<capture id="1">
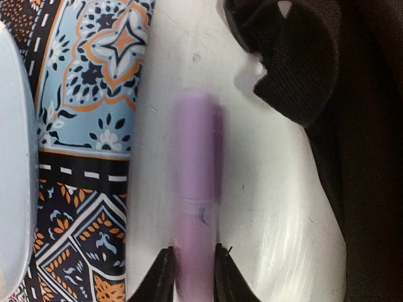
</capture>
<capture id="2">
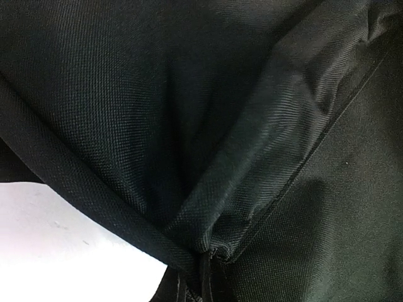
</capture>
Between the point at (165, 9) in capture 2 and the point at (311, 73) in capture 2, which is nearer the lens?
the point at (165, 9) in capture 2
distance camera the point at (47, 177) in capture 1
8.7 cm
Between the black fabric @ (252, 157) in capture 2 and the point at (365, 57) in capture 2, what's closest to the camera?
the black fabric @ (252, 157) in capture 2
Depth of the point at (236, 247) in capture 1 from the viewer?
10.0 cm
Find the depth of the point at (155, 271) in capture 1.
7.3 cm
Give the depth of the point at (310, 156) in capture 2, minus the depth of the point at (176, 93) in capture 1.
4.7 cm
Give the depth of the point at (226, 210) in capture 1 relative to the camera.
9.9 cm
